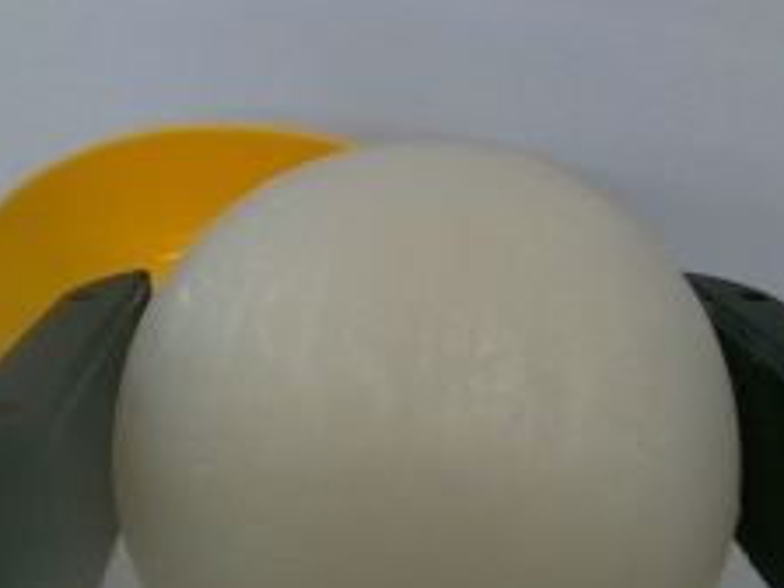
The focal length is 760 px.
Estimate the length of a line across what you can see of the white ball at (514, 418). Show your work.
Physical size: about 6.3 cm
Edge pixels: (120, 418), (733, 418)
Size in the image = 733 - 120 = 613 px
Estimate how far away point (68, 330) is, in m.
0.081
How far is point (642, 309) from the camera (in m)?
0.076
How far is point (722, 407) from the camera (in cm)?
7.8
